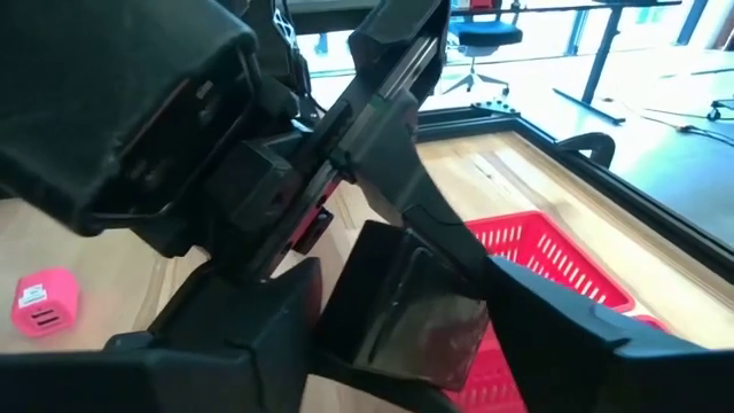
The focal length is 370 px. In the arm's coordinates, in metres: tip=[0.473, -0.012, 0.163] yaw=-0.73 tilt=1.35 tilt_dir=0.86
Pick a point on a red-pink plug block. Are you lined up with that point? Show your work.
Red-pink plug block: at (44, 310)
Where the gripper would land if lowered straight down: (409, 268)
Gap right in the picture ≈ -0.272 m
Gap up in the picture ≈ 0.109 m, after correcting for the viewing angle (in raw pixels, the point is below the landing spot)
Picture right, in the arm's axes = (cos(yaw), sin(yaw)) = (cos(-0.73), sin(-0.73)) = (0.745, -0.667)
Picture up, in the arm's axes = (-sin(yaw), cos(yaw)) = (0.667, 0.745)
Move = gap right × picture right + gap up × picture up = -0.272 × (0.745, -0.667) + 0.109 × (0.667, 0.745) = (-0.130, 0.263) m
Target = tip + move = (0.473, -0.012) + (-0.130, 0.263) = (0.343, 0.251) m
Length of the move = √((-0.130)² + 0.263²) = 0.293 m
Lined up (within 0.02 m)? 0.293 ≥ 0.02, so no
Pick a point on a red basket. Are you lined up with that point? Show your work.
Red basket: at (521, 236)
Where the gripper would land if lowered straight down: (409, 268)
Gap right in the picture ≈ 0.118 m
Gap up in the picture ≈ 0.187 m
Picture right, in the arm's axes = (cos(yaw), sin(yaw)) = (cos(-0.73), sin(-0.73)) = (0.745, -0.667)
Picture up, in the arm's axes = (-sin(yaw), cos(yaw)) = (0.667, 0.745)
Move = gap right × picture right + gap up × picture up = 0.118 × (0.745, -0.667) + 0.187 × (0.667, 0.745) = (0.213, 0.061) m
Target = tip + move = (0.473, -0.012) + (0.213, 0.061) = (0.686, 0.049) m
Length of the move = √(0.213² + 0.061²) = 0.222 m
Lined up (within 0.02 m)? 0.222 ≥ 0.02, so no
